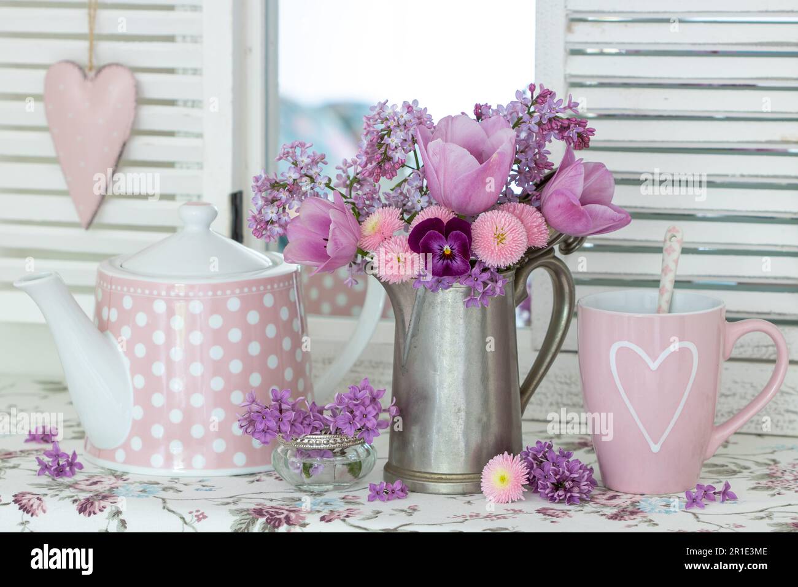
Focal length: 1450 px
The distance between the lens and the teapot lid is 84 centimetres.
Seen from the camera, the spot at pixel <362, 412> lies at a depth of 79 centimetres.
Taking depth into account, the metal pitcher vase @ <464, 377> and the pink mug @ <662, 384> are 11 centimetres apart.
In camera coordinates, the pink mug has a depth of 77 centimetres.
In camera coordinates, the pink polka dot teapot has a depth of 82 centimetres.
